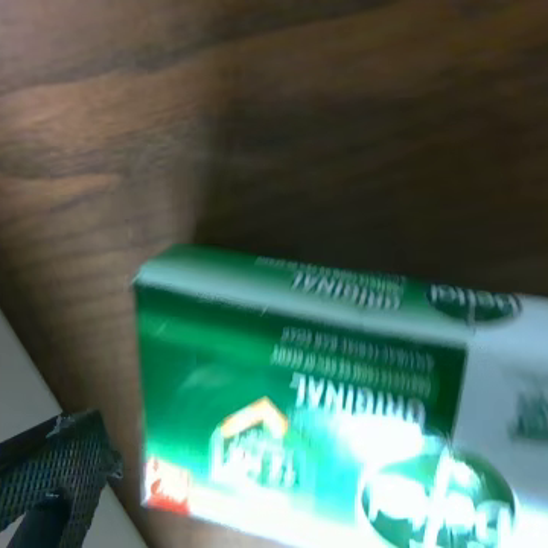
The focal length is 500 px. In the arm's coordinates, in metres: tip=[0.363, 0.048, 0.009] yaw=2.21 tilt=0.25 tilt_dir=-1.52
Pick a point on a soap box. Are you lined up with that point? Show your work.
Soap box: pixel (381, 405)
Spot straight below the gripper: (336, 453)
Error right in the picture ≈ 0.010 m
Error up in the picture ≈ 0.019 m
Picture right, in the arm's axes = (cos(yaw), sin(yaw)) = (cos(2.21), sin(2.21)) = (-0.597, 0.803)
Picture up, in the arm's axes = (-sin(yaw), cos(yaw)) = (-0.803, -0.597)
Move = error right · picture right + error up · picture up = 0.010 · (-0.597, 0.803) + 0.019 · (-0.803, -0.597) = (-0.021, -0.003) m
Goal = tip + move = (0.363, 0.048) + (-0.021, -0.003) = (0.342, 0.045) m
Distance to move = √((-0.021)² + (-0.003)²) = 0.021 m
Lined up (within 0.02 m)? 0.021 ≥ 0.02, so no
